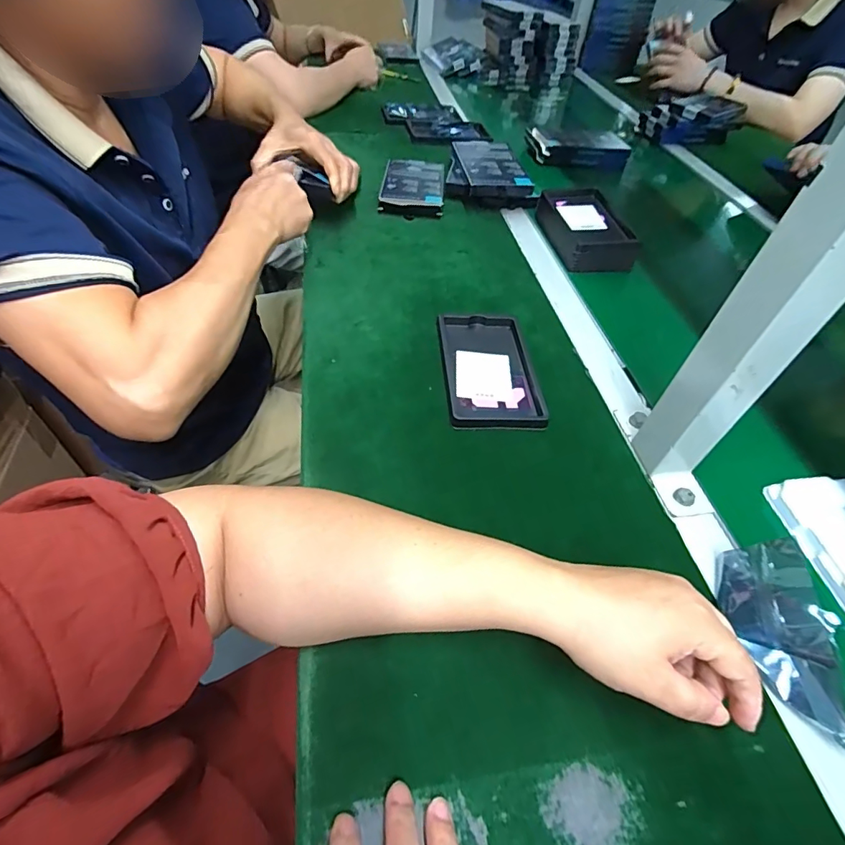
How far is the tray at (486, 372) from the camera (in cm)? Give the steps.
Endpoints: (492, 316), (492, 428)
True size ≈ 11.5 cm
Size in pixels = 428 - 316 = 112 px
Focal length ≈ 460 px
Distance = focal length * true size / size in pixels = 460 * 11.5 / 112 = 47.2 cm
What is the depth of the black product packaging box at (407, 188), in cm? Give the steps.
Endpoints: (378, 194), (444, 194)
True size ≈ 10.3 cm
Size in pixels = 444 - 378 = 66 px
Distance = focal length * true size / size in pixels = 460 * 10.3 / 66 = 71.8 cm
